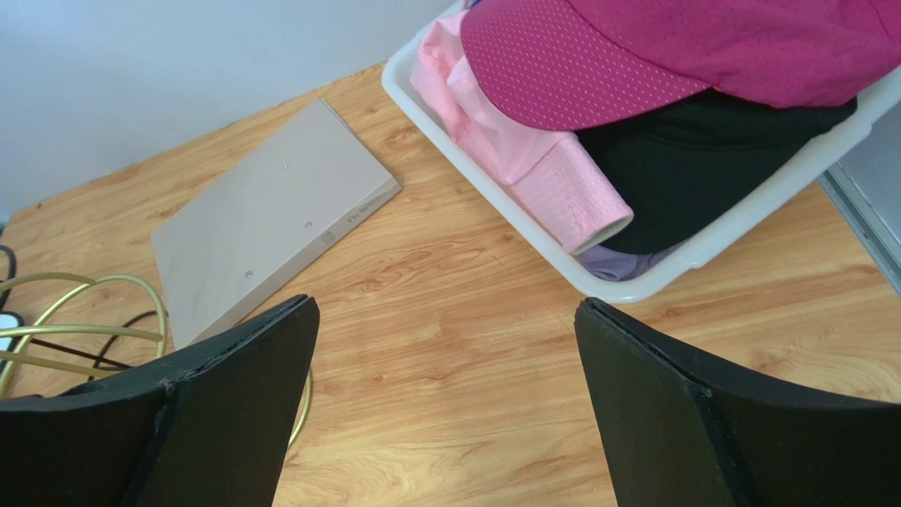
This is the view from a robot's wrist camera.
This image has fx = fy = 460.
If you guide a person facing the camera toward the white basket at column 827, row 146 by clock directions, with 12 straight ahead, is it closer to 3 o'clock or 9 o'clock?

9 o'clock

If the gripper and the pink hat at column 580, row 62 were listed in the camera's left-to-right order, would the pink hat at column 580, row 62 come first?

no

